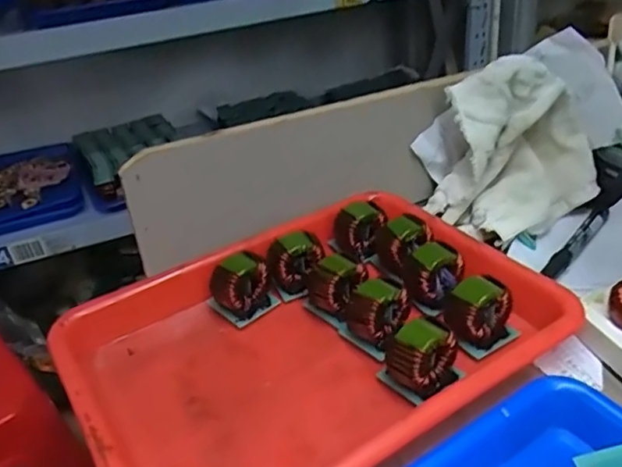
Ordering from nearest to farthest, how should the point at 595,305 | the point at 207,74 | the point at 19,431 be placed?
1. the point at 595,305
2. the point at 19,431
3. the point at 207,74

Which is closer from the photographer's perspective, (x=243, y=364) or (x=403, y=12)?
(x=243, y=364)

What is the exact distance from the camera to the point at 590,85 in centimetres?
55.8

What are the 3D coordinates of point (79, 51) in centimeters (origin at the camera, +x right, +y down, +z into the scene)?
(-41.8, -32.7, 104.6)

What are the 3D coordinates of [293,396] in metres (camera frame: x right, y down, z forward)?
(-0.013, 0.118, 0.420)

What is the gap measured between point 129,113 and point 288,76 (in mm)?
393

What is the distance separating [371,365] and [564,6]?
53.99 inches

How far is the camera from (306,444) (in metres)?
0.387

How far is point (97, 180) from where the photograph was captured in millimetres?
1202

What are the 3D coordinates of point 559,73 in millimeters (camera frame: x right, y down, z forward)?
(239, -153, 558)

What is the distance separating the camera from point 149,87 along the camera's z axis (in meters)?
1.275

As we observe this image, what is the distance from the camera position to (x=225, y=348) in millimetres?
462

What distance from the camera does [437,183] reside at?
0.621m

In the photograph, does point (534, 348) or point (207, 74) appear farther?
point (207, 74)

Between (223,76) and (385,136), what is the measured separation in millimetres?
856

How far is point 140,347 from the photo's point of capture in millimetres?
473

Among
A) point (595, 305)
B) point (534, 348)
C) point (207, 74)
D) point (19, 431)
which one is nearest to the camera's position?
point (534, 348)

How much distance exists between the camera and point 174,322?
19.77 inches

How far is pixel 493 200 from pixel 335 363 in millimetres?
234

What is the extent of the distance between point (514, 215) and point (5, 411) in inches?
26.89

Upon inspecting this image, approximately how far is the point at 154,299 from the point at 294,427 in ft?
0.569

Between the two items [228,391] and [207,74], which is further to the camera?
[207,74]

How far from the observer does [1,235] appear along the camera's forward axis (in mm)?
1170
